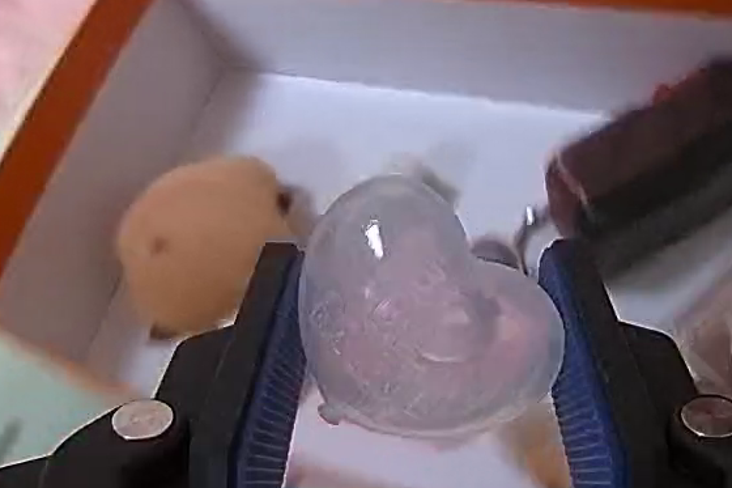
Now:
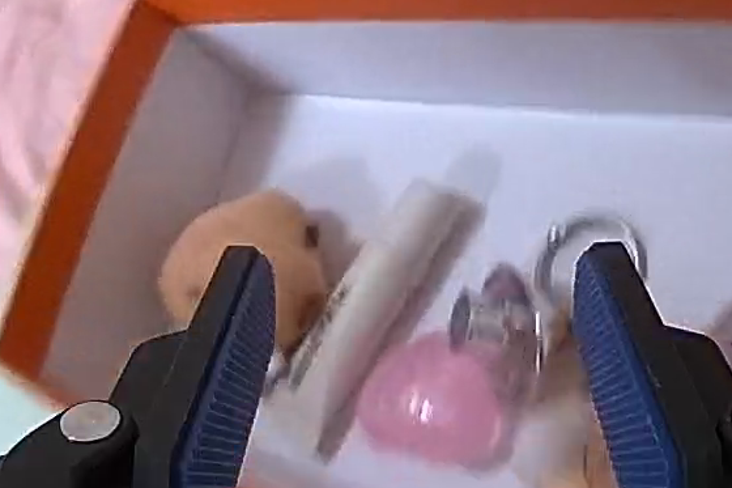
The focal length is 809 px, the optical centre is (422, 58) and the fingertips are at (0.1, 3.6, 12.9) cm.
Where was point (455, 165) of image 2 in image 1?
[429, 148]
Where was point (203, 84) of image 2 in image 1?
[180, 48]
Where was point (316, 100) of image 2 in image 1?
[287, 79]
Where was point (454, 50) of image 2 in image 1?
[447, 27]
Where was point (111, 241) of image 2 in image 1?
[67, 198]
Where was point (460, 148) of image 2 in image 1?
[433, 133]
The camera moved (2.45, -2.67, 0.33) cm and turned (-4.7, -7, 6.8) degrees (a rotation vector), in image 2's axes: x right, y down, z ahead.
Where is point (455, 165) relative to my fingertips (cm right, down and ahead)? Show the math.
In image 1: (429, 148)
Lens distortion: small
Corrected for the turn = (429, 148) rotated by (4.7, 7, -6.8) degrees = (535, 75)
Parallax in y = 75 - 165 = -90 px
Pixels from centre = 75 - 58 = 17 px
Depth = (focal length · move down - pixels from centre · move ahead) / parallax = (809 · (-2.67) - 17 · 0.33) / (-90) = (-2160.03 - 5.61) / (-90) = -2165.64 / (-90) = 24.1 cm
Right of the camera = (x - centre x) · depth / focal length = (455 - 422) · 24.1 / 809 = 1.0 cm
Down from the camera = (y - centre y) · depth / focal length = (165 - 58) · 24.1 / 809 = 3.2 cm
Offset = (right, down, depth) - fingertips = (1.0, 3.2, 24.1) - (0.1, 3.6, 12.9) = (0.9, -0.4, 11.2) cm
Would the fingertips close on that exact spot? no
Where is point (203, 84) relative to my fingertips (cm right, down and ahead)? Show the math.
In image 1: (180, 48)
Lens distortion: small
Corrected for the turn = (180, 48) rotated by (4.7, 7, -6.8) degrees = (280, 5)
Parallax in y = 5 - 84 = -79 px
Pixels from centre = 5 - 58 = -53 px
Depth = (focal length · move down - pixels from centre · move ahead) / parallax = (809 · (-2.67) - (-53) · 0.33) / (-79) = (-2160.03 - (-17.49)) / (-79) = -2142.54 / (-79) = 27.1 cm
Right of the camera ≈ -7.5 cm
Down from the camera ≈ 0.9 cm
Offset = (right, down, depth) - fingertips = (-7.5, 0.9, 27.1) - (0.1, 3.6, 12.9) = (-7.6, -2.7, 14.2) cm
Would the fingertips close on that exact spot? no
